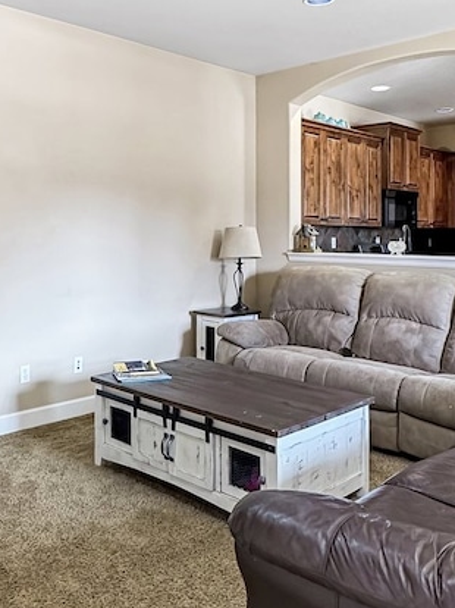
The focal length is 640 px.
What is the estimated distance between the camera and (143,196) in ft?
14.7

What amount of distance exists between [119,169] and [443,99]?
12.3ft

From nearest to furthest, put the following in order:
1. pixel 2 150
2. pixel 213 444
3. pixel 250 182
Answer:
pixel 213 444 < pixel 2 150 < pixel 250 182

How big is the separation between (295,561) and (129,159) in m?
3.42

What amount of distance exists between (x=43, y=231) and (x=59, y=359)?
835 millimetres

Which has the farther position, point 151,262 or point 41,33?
point 151,262

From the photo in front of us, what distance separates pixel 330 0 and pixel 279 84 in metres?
1.54

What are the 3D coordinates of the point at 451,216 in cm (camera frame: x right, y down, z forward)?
(261, -106, 767)

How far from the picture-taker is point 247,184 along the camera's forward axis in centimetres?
535

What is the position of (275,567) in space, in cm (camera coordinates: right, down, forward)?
(10, 58, 152)

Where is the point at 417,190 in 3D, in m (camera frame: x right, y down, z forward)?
(2.09, -1.29, 7.16)

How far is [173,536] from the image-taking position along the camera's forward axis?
2.69m

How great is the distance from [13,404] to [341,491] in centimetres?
203

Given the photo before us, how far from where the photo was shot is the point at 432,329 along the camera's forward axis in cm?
408

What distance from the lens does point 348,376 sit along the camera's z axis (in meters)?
3.82

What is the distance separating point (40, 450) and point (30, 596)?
4.64 feet

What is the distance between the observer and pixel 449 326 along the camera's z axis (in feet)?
13.3

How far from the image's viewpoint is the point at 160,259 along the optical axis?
4.69m

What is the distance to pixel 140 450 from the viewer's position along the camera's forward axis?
3.11 meters

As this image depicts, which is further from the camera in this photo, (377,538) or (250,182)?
(250,182)

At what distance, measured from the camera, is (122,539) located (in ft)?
8.66

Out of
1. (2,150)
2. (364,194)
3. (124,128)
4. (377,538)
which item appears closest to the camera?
(377,538)

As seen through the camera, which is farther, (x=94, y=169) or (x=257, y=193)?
(x=257, y=193)
